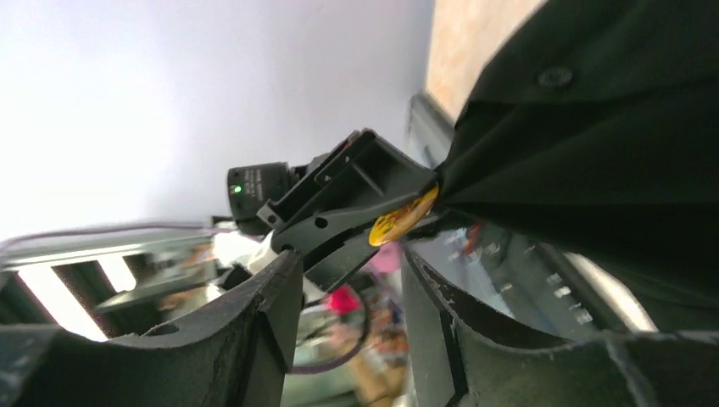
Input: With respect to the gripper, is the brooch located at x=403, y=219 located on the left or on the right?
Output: right
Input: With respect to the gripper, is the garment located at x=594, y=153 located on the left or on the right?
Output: right
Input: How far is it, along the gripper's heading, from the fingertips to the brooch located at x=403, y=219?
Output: 0.037 m
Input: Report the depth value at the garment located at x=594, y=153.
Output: 0.140 m
